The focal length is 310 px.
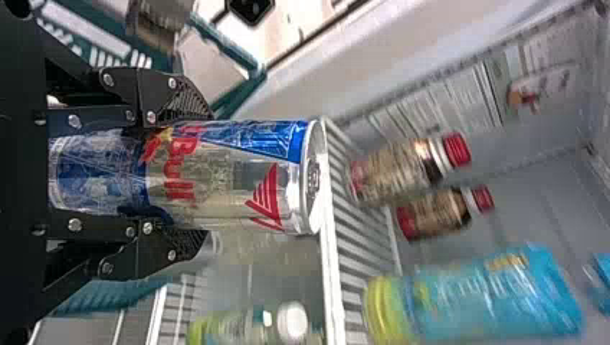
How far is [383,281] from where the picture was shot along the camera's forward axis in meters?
0.31

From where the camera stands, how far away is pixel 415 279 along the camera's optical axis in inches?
11.64

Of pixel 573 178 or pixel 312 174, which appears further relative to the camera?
pixel 573 178

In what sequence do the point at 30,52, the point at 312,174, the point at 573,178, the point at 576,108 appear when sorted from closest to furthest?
the point at 30,52 < the point at 312,174 < the point at 576,108 < the point at 573,178

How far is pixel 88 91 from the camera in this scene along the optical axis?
120 millimetres

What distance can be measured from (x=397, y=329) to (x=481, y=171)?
337mm

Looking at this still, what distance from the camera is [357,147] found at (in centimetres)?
42.9

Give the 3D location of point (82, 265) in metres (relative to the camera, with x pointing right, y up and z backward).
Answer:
(-0.083, -0.035, -0.113)

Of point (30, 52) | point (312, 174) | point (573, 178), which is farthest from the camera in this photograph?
point (573, 178)

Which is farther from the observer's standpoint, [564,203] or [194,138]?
[564,203]

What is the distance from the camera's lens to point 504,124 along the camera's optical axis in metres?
0.41

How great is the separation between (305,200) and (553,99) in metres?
0.39

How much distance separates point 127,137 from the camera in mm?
150

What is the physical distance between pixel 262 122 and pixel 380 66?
0.22 meters

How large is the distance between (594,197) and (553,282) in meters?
0.35

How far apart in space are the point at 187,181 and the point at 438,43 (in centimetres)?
28.0

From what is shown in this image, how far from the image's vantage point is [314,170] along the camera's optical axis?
143 mm

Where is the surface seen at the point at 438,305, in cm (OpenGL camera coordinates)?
(10.7, -11.3, -26.0)

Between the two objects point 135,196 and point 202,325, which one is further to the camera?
point 202,325

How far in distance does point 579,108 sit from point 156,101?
470 mm

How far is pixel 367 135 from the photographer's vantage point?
413 mm

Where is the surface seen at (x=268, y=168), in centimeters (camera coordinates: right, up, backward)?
(-1.7, 0.1, -12.9)

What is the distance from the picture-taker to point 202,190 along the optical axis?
0.444 feet
